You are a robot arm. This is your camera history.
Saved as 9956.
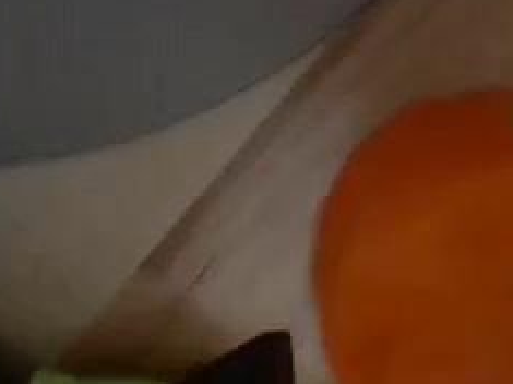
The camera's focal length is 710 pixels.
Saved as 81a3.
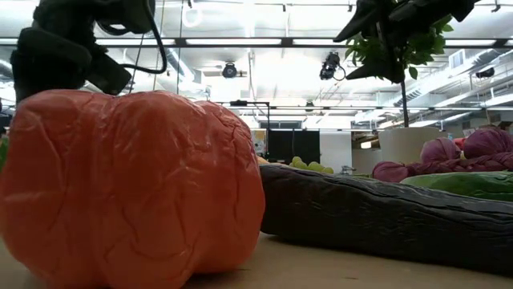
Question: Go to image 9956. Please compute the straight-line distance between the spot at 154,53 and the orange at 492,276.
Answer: approx. 0.093 metres

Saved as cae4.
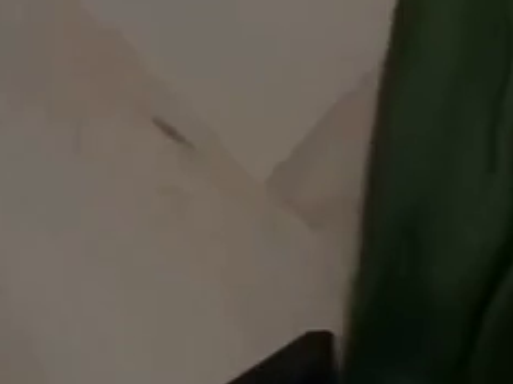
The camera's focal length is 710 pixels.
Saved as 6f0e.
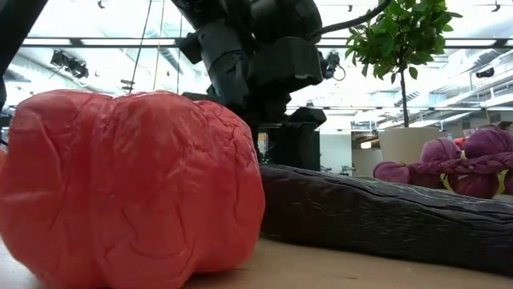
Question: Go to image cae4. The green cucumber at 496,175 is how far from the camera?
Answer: approx. 0.088 metres

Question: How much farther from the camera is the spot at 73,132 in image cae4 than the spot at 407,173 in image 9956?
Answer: 0.024 metres

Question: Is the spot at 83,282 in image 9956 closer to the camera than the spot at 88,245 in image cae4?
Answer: no

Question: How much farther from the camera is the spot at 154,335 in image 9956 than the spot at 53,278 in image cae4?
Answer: 0.066 metres

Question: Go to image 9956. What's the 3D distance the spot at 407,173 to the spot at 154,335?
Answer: approx. 0.109 metres

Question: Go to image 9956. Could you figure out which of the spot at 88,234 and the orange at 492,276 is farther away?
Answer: the spot at 88,234

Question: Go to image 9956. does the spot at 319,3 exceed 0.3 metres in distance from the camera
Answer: no

